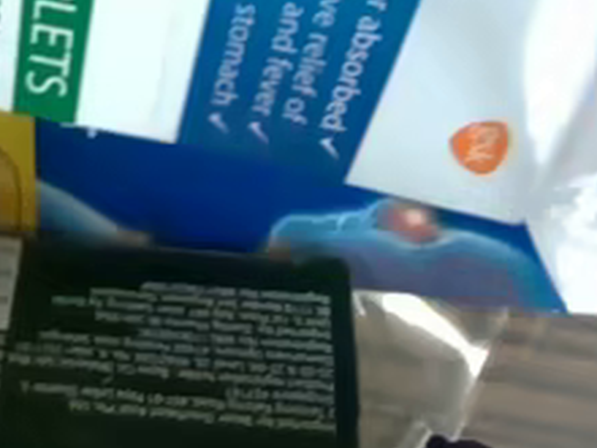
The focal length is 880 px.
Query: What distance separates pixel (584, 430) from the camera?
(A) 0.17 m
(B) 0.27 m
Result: (A) 0.17 m
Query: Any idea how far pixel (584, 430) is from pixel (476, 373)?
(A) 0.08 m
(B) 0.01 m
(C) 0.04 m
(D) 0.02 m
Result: (D) 0.02 m
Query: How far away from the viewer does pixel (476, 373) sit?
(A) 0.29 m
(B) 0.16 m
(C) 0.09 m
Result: (B) 0.16 m
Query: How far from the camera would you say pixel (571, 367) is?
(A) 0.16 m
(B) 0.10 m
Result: (A) 0.16 m
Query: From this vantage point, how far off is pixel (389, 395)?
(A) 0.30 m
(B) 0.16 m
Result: (B) 0.16 m
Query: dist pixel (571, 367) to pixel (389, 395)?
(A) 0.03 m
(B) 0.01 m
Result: (A) 0.03 m
